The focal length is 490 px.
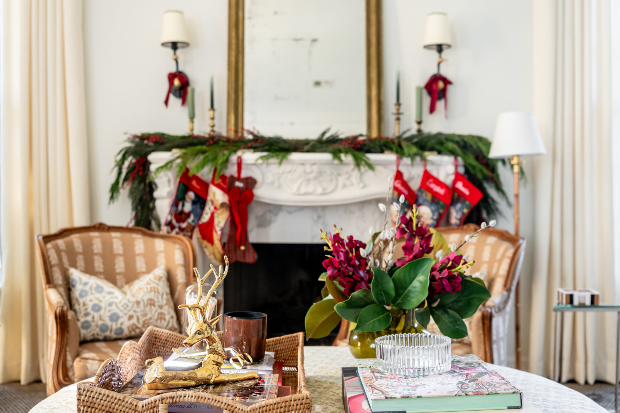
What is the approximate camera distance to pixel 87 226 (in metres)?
2.40

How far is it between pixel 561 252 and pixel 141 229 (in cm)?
229

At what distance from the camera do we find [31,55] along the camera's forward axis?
2641 millimetres

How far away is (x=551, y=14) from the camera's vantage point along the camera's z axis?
9.20ft

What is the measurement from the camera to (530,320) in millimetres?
2902

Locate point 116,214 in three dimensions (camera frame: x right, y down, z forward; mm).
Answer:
(-1122, 44, 2863)

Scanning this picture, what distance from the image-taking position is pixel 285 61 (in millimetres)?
2854

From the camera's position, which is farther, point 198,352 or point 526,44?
point 526,44

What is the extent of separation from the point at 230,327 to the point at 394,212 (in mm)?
1553

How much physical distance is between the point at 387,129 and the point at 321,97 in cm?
43

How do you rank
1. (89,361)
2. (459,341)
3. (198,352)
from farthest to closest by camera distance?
(459,341)
(89,361)
(198,352)

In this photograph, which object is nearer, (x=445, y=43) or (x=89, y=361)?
(x=89, y=361)

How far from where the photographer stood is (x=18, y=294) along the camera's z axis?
2633mm

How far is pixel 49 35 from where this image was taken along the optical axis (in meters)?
2.66

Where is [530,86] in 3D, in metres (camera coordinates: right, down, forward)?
(1.33, -0.72, 2.96)

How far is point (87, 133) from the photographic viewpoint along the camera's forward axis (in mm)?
2832

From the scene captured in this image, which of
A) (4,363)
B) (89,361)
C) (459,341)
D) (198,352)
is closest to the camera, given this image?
(198,352)

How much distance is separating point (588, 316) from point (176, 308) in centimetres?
221

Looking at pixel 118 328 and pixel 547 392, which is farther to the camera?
pixel 118 328

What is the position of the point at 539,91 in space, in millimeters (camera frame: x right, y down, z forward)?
(1325, -664, 2848)

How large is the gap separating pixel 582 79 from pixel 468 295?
89.1 inches

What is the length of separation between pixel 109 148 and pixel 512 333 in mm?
2607

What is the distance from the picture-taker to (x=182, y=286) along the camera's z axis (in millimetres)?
2244
